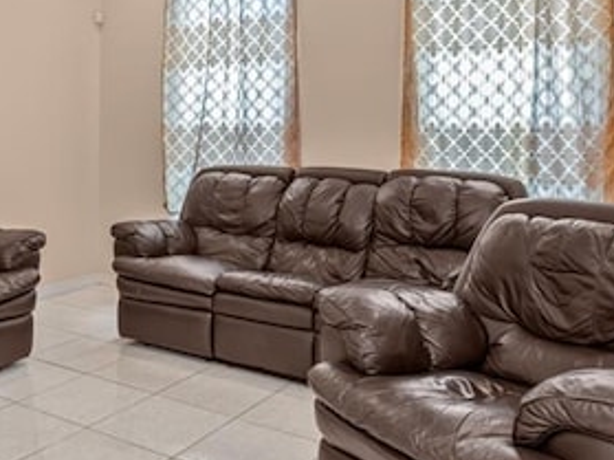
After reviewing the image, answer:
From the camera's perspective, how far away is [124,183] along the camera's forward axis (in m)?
5.29

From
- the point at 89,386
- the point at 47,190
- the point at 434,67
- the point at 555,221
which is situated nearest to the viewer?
the point at 555,221

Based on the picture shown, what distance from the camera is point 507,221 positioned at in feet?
8.70

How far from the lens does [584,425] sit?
1.75 metres

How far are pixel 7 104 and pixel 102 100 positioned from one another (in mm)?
928

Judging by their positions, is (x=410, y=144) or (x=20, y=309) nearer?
(x=20, y=309)

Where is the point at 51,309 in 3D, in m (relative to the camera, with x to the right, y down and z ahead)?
(-1.77, 0.55, 4.71)

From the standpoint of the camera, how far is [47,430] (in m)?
2.88

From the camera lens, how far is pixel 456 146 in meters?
4.09

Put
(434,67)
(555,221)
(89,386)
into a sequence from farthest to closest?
1. (434,67)
2. (89,386)
3. (555,221)

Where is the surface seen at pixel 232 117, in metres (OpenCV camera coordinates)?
(-0.52, -0.77, 4.74)

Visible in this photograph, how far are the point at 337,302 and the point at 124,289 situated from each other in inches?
80.0

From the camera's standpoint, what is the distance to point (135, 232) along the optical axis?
4040 millimetres

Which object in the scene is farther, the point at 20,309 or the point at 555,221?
the point at 20,309

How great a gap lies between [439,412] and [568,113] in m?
2.31

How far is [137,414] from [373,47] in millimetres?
2513

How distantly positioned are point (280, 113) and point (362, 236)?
3.73 feet

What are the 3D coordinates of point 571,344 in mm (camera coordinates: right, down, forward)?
(794, 339, 2404)

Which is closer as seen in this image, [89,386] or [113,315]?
[89,386]

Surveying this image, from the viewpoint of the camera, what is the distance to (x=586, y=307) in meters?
2.37

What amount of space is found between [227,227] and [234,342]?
85 centimetres

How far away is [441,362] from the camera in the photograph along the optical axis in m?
2.45

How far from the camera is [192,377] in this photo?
3634mm
